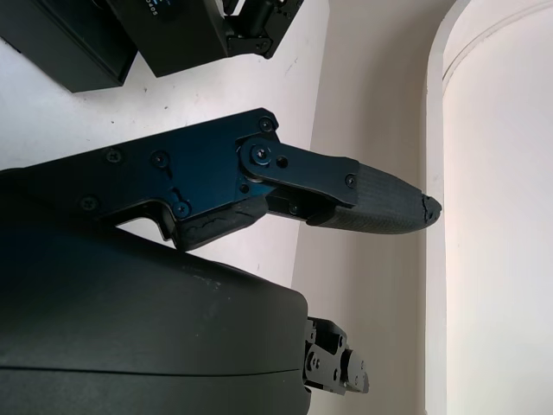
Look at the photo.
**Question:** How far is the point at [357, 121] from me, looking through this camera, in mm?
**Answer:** 1000 mm

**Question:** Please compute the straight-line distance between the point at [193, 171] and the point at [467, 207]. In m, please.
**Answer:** 0.850 m

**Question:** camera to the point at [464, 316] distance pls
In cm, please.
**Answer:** 72.7 cm

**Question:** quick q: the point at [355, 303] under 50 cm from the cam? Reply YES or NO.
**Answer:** NO

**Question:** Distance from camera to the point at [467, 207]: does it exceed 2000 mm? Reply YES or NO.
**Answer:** NO

